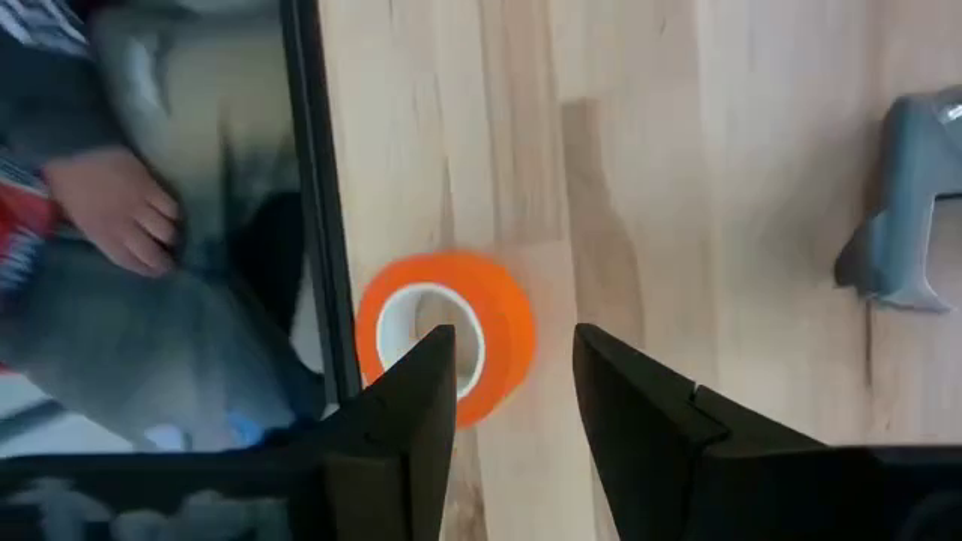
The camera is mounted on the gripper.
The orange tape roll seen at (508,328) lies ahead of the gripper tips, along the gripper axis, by 4.7 centimetres.
